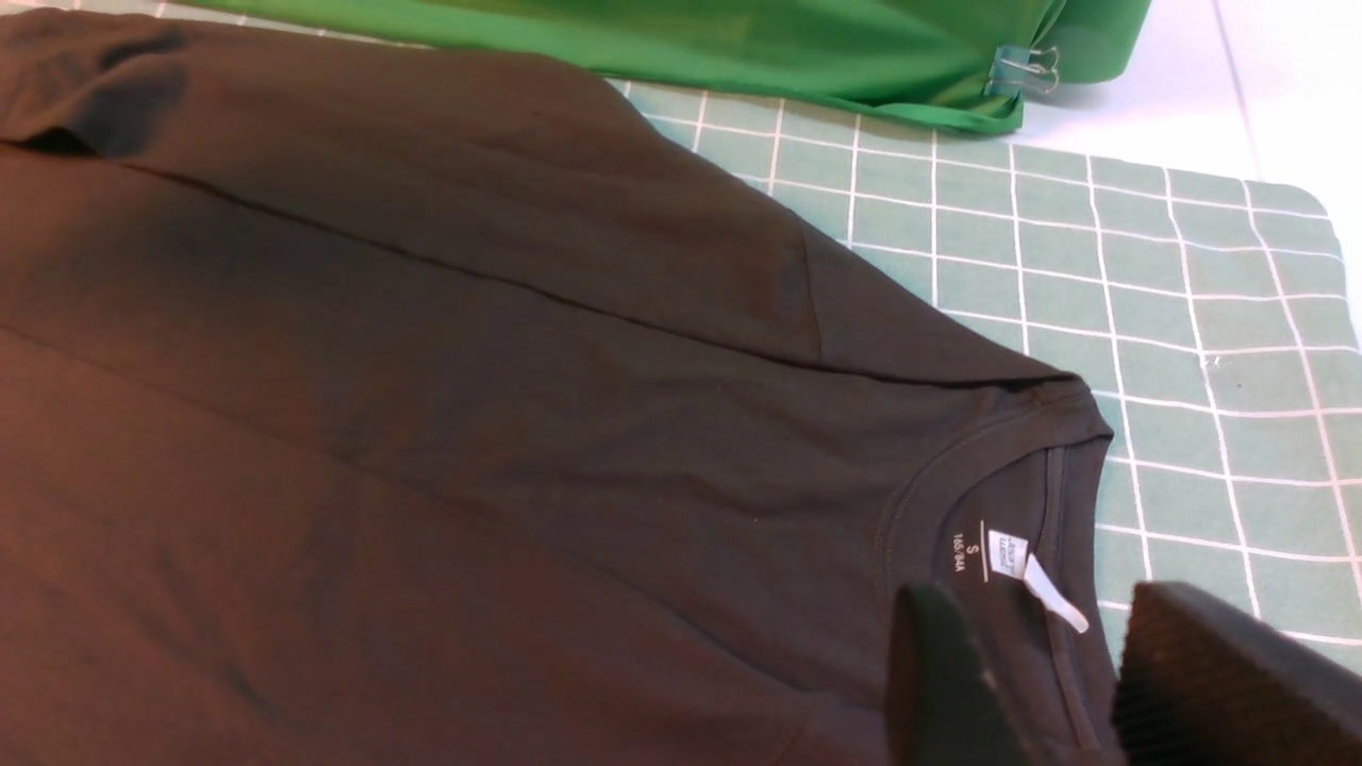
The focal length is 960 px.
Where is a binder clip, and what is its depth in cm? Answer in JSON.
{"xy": [1024, 70], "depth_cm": 58.8}
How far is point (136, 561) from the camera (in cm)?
40.2
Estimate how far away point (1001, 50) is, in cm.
58.0
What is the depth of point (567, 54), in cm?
60.9
